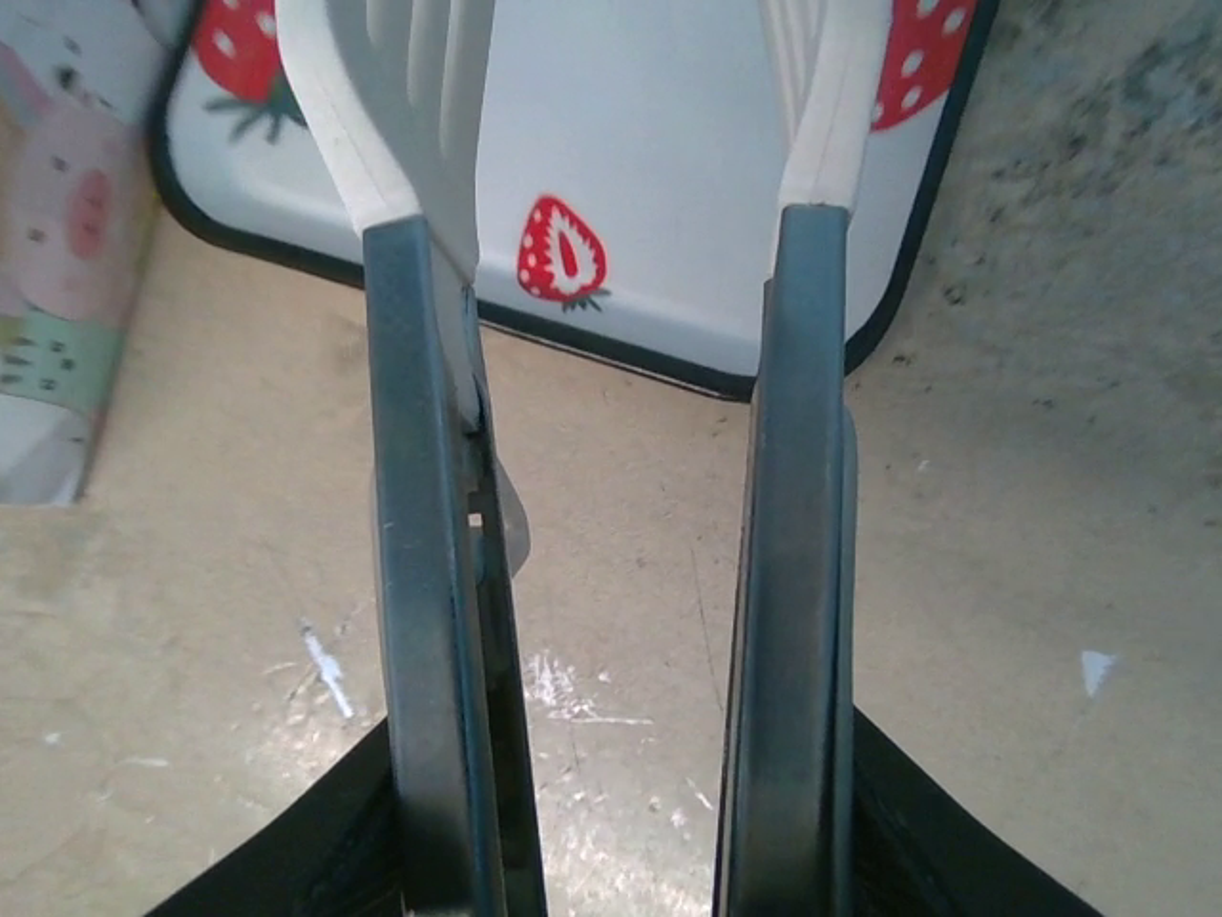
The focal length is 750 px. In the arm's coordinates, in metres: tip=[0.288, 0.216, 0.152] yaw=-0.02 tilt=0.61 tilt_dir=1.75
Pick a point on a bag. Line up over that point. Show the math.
Bag: pixel (58, 249)
Going straight down, the gripper lands at: (688, 609)
Offset right in the picture ~ -0.207 m
Offset up in the picture ~ 0.121 m
Picture right, in the arm's axes = (cos(yaw), sin(yaw)) = (cos(-0.02), sin(-0.02)) = (1.000, -0.020)
Picture up, in the arm's axes = (-sin(yaw), cos(yaw)) = (0.020, 1.000)
Move = offset right * picture right + offset up * picture up = -0.207 * (1.000, -0.020) + 0.121 * (0.020, 1.000) = (-0.205, 0.125) m
Target = tip + move = (0.288, 0.216) + (-0.205, 0.125) = (0.083, 0.341) m
Length of the move = sqrt((-0.205)**2 + 0.125**2) = 0.240 m
Lined up to begin with (within 0.02 m)? 0.240 >= 0.02, so no
